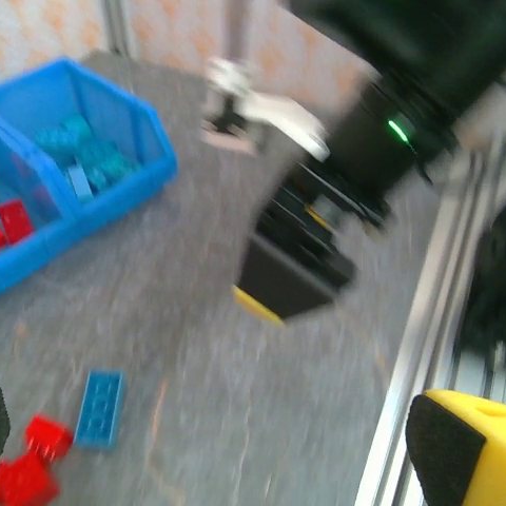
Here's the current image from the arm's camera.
real length of the small blue brick at (96, 432)? [centimetres] Answer in a sentence.
=> That's around 6.7 cm.
Let's figure out how wide the small blue brick at (96, 432) is. [centimetres] Tell me briefly.
=> Roughly 3.5 cm.
At what distance from the camera does the small blue brick at (96, 432) appear? [centimetres] Answer in a sentence.
=> The small blue brick at (96, 432) sits about 35.1 cm away.
